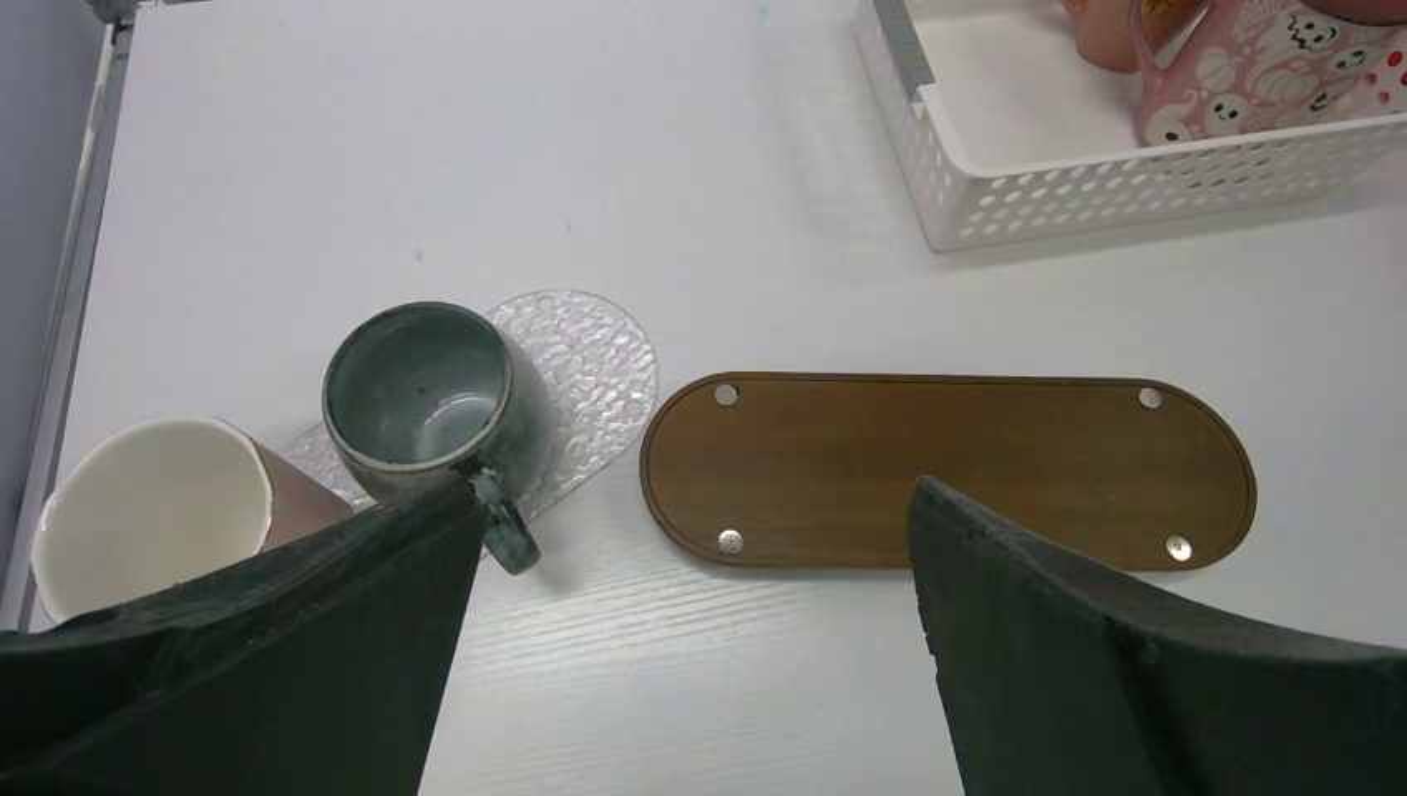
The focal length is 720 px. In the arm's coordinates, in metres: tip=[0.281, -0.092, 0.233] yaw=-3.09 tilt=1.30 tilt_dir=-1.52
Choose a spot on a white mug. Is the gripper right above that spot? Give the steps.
White mug: pixel (183, 498)
Going straight down, the gripper lands at: (703, 622)
Offset right in the picture ≈ -0.213 m
Offset up in the picture ≈ 0.036 m
Picture right, in the arm's axes = (cos(yaw), sin(yaw)) = (cos(-3.09), sin(-3.09)) = (-0.999, -0.052)
Picture up, in the arm's axes = (-sin(yaw), cos(yaw)) = (0.052, -0.999)
Move = offset right * picture right + offset up * picture up = -0.213 * (-0.999, -0.052) + 0.036 * (0.052, -0.999) = (0.215, -0.025) m
Goal = tip + move = (0.281, -0.092) + (0.215, -0.025) = (0.496, -0.117) m
Distance to move = sqrt(0.215^2 + (-0.025)^2) = 0.216 m
Lined up (within 0.02 m)? 0.216 >= 0.02, so no
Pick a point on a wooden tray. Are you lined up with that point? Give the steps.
Wooden tray: pixel (783, 456)
Going straight down, the gripper lands at: (703, 622)
Offset right in the picture ≈ 0.040 m
Offset up in the picture ≈ 0.076 m
Picture right, in the arm's axes = (cos(yaw), sin(yaw)) = (cos(-3.09), sin(-3.09)) = (-0.999, -0.052)
Picture up, in the arm's axes = (-sin(yaw), cos(yaw)) = (0.052, -0.999)
Move = offset right * picture right + offset up * picture up = 0.040 * (-0.999, -0.052) + 0.076 * (0.052, -0.999) = (-0.036, -0.078) m
Goal = tip + move = (0.281, -0.092) + (-0.036, -0.078) = (0.245, -0.170) m
Distance to move = sqrt((-0.036)^2 + (-0.078)^2) = 0.086 m
Lined up (within 0.02 m)? 0.086 >= 0.02, so no
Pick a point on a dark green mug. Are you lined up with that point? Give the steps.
Dark green mug: pixel (437, 407)
Going straight down, the gripper lands at: (703, 622)
Offset right in the picture ≈ -0.140 m
Offset up in the picture ≈ 0.104 m
Picture right, in the arm's axes = (cos(yaw), sin(yaw)) = (cos(-3.09), sin(-3.09)) = (-0.999, -0.052)
Picture up, in the arm's axes = (-sin(yaw), cos(yaw)) = (0.052, -0.999)
Move = offset right * picture right + offset up * picture up = -0.140 * (-0.999, -0.052) + 0.104 * (0.052, -0.999) = (0.145, -0.097) m
Goal = tip + move = (0.281, -0.092) + (0.145, -0.097) = (0.426, -0.189) m
Distance to move = sqrt(0.145^2 + (-0.097)^2) = 0.174 m
Lined up (within 0.02 m)? 0.174 >= 0.02, so no
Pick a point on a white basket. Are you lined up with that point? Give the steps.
White basket: pixel (1057, 174)
Going straight down, the gripper lands at: (703, 622)
Offset right in the picture ≈ 0.183 m
Offset up in the picture ≈ 0.217 m
Picture right, in the arm's axes = (cos(yaw), sin(yaw)) = (cos(-3.09), sin(-3.09)) = (-0.999, -0.052)
Picture up, in the arm's axes = (-sin(yaw), cos(yaw)) = (0.052, -0.999)
Move = offset right * picture right + offset up * picture up = 0.183 * (-0.999, -0.052) + 0.217 * (0.052, -0.999) = (-0.172, -0.226) m
Goal = tip + move = (0.281, -0.092) + (-0.172, -0.226) = (0.109, -0.318) m
Distance to move = sqrt((-0.172)^2 + (-0.226)^2) = 0.284 m
Lined up (within 0.02 m)? 0.284 >= 0.02, so no
